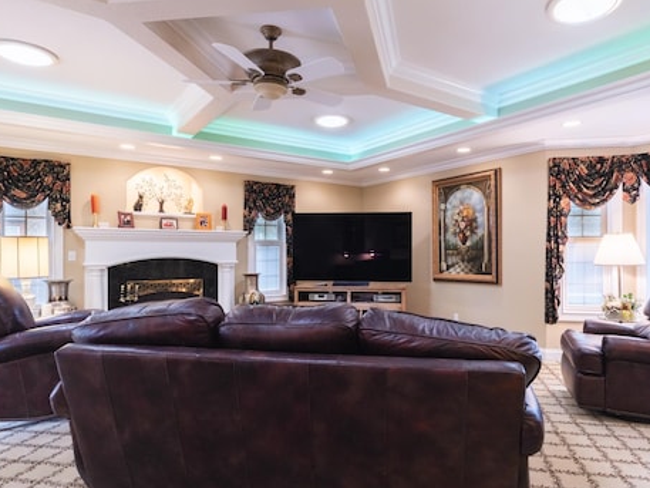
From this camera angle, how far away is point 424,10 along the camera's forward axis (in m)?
2.58

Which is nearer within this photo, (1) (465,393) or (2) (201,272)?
(1) (465,393)

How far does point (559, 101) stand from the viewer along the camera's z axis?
3299mm

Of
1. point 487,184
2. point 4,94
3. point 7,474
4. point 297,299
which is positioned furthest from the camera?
point 297,299

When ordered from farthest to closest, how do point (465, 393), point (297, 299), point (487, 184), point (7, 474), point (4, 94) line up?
point (297, 299), point (487, 184), point (4, 94), point (7, 474), point (465, 393)

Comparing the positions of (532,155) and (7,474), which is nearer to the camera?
(7,474)

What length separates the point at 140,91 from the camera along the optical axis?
4134 mm

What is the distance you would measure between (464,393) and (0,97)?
15.8 feet

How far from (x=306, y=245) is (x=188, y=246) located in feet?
5.25

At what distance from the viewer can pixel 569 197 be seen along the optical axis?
434 cm

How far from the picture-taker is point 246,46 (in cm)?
321

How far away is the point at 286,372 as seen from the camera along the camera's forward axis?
163cm

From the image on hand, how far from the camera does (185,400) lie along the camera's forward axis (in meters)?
1.78

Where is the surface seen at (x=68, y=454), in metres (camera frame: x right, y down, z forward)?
(-1.57, 1.31, 2.70)

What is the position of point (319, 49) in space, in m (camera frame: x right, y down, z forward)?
(-0.03, -1.49, 3.16)

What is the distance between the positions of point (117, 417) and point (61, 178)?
4.13 m

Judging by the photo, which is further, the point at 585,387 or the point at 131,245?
the point at 131,245

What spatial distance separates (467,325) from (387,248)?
13.7ft

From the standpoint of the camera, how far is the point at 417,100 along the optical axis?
3557 mm

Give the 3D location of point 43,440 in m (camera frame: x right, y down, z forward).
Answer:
(-1.88, 1.33, 2.96)

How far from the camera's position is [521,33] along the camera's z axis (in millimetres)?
2785

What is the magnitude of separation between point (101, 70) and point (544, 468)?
4.43m

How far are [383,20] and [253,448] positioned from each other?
8.36ft
